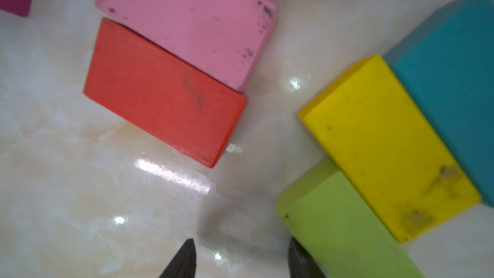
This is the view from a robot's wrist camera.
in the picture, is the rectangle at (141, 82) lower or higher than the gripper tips Higher
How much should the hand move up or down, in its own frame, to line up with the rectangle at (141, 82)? 7.4 centimetres up
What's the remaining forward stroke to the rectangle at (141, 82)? About 1.1 centimetres
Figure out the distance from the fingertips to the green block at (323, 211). About 4.6 centimetres
